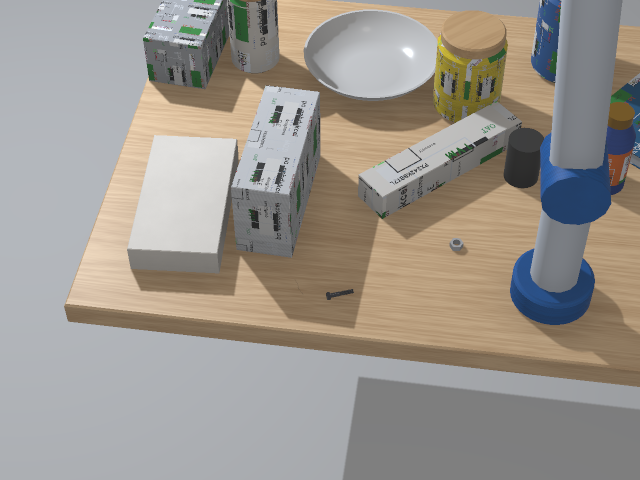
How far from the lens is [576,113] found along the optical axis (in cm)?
105.7

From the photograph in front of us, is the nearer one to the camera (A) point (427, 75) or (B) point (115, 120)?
(A) point (427, 75)

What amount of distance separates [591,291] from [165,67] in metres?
0.585

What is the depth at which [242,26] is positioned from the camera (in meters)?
1.458

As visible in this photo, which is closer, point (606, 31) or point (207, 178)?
point (606, 31)

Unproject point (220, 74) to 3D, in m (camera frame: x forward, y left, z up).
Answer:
(1.517, 0.123, 0.205)

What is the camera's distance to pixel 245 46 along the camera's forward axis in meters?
1.480

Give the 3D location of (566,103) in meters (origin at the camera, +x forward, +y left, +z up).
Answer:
(1.056, -0.213, 0.118)

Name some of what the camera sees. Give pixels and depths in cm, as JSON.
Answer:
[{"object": "box", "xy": [437, 160], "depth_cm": 136.2}]

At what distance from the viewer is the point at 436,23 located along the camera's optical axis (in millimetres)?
1580

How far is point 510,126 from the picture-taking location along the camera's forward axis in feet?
4.584

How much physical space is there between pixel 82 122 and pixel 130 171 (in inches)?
39.40

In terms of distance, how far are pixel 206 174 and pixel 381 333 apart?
27.4cm

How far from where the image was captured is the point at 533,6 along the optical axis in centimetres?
259.3

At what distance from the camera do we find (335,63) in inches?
59.92

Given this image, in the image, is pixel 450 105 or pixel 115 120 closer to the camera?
pixel 450 105

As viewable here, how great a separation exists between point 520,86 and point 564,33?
19.33 inches

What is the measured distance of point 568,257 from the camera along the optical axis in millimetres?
1196
